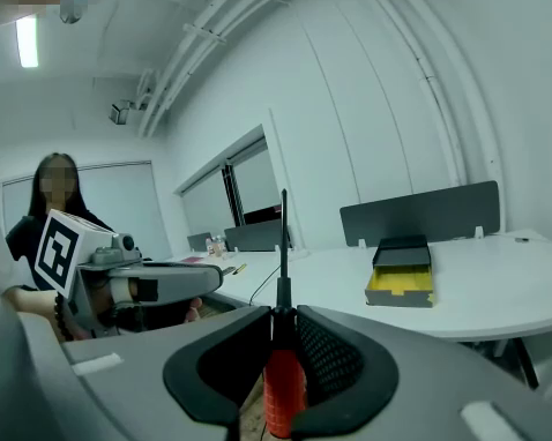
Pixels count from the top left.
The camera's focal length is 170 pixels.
the thin black shaft seen at (284,247) z-depth:
5.2 inches
pixel (148,134) distance to camera:
96.0 inches
pixel (177,239) depth estimate:
107.3 inches
3D dist the thin black shaft seen at (284,247) to pixel (301,151):
45.3 inches
d(pixel (174,221), pixel (397,158)):
121.8 inches
